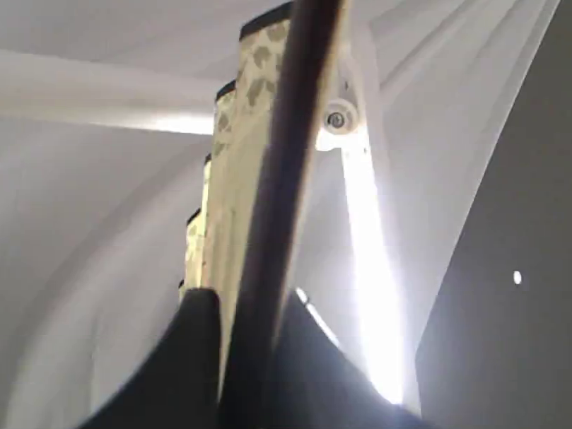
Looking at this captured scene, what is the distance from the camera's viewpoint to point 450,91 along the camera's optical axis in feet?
4.183

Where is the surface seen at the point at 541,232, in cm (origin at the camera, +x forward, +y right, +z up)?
(340.2, 129.3, -8.5)

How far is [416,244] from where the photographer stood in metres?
1.446

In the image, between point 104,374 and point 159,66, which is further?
point 104,374

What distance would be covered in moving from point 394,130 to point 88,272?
676mm

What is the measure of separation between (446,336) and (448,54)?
2.864 meters

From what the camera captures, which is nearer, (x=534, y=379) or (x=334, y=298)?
(x=334, y=298)

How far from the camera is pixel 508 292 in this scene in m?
3.587

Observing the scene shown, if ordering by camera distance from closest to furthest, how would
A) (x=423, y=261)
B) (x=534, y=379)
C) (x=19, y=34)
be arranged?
(x=19, y=34)
(x=423, y=261)
(x=534, y=379)

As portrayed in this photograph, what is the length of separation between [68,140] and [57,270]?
0.877ft

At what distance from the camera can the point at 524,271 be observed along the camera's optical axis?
11.551 feet

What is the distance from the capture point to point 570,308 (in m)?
3.402

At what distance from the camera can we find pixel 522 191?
11.221 ft

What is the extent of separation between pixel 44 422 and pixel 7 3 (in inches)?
33.63

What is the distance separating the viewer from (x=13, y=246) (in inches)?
46.63

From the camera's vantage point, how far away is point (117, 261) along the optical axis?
1263 mm

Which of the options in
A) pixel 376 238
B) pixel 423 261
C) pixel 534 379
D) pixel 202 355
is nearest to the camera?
pixel 202 355

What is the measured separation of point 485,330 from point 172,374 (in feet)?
12.577

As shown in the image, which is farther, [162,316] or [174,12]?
[162,316]

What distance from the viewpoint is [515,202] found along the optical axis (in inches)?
136.15

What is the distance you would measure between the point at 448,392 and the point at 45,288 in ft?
10.228

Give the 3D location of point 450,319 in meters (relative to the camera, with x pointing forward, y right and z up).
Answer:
(3.809, 0.937, -0.600)

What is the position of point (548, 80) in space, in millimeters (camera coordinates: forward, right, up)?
(3196, 1260, 650)
